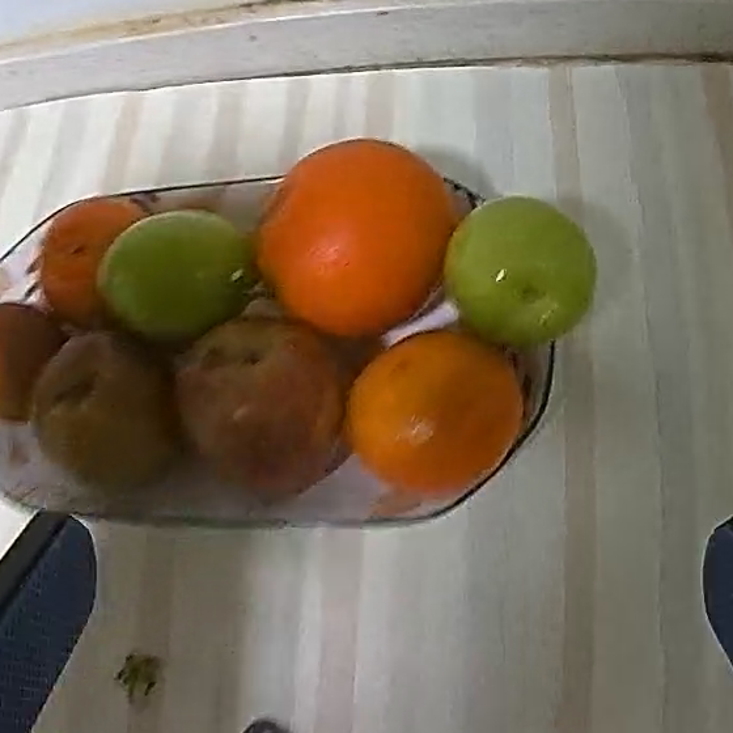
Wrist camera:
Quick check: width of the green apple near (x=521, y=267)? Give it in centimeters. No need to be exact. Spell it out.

Five centimetres.

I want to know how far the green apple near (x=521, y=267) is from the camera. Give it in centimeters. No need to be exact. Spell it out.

Twenty-eight centimetres.

